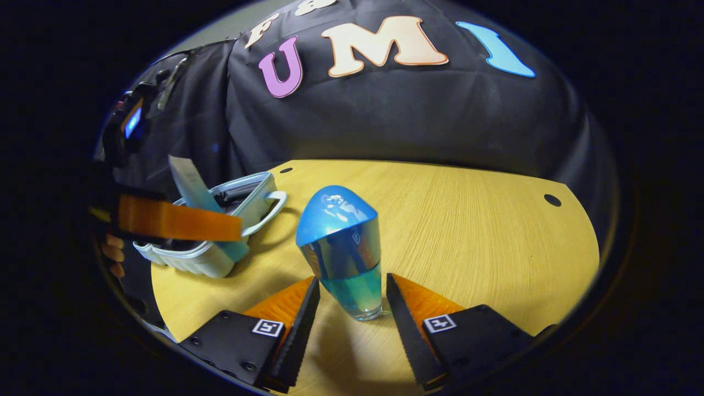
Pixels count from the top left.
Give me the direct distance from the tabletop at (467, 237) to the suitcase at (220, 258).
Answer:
Around 357 millimetres.
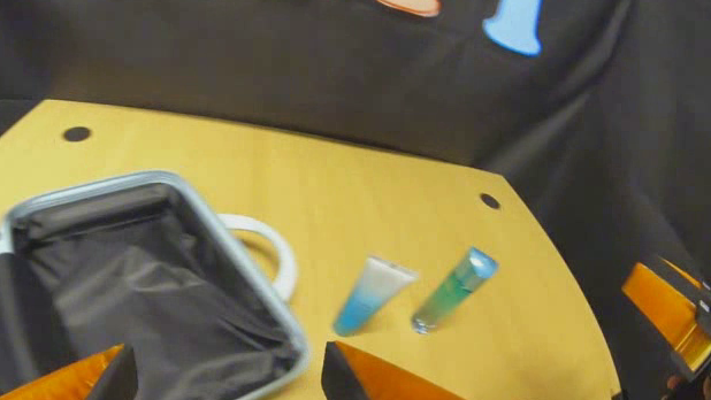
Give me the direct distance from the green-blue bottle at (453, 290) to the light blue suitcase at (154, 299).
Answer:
Around 316 millimetres.
